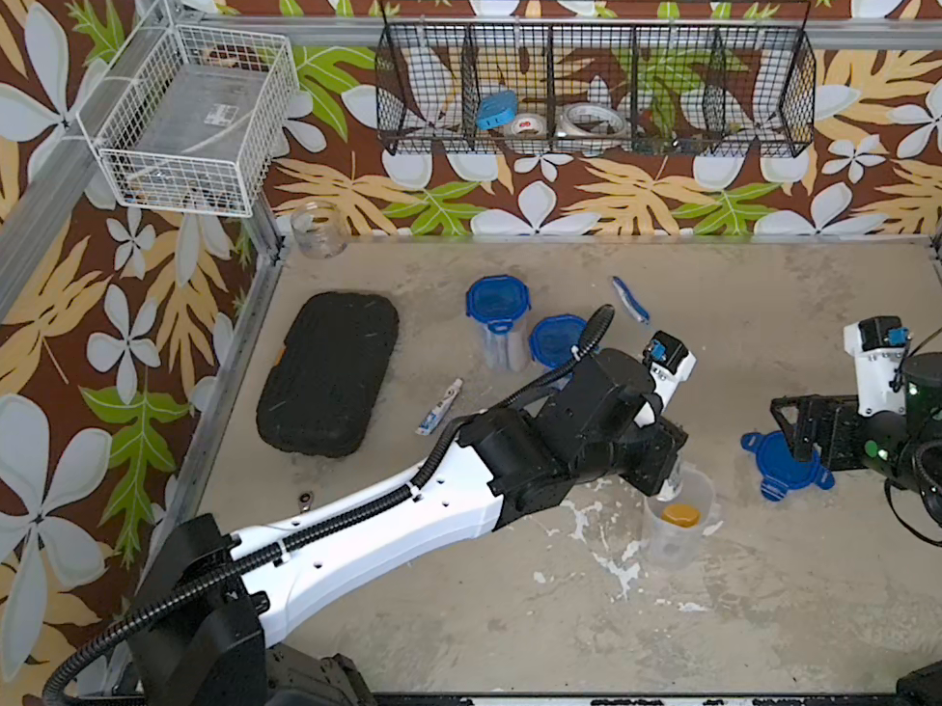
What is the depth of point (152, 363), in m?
0.933
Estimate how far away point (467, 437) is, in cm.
55.1
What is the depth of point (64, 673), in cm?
38.3
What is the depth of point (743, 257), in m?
1.211
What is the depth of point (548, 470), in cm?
55.1
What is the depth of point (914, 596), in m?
0.861
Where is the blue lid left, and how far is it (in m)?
(497, 302), 0.978 m
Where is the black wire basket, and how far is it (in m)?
(488, 77), 0.995 m
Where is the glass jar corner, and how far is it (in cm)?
(320, 229), 123.7 cm
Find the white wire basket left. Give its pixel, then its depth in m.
(184, 114), 0.877 m
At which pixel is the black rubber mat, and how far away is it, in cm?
(327, 332), 103.3 cm
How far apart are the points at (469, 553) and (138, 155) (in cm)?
59.1
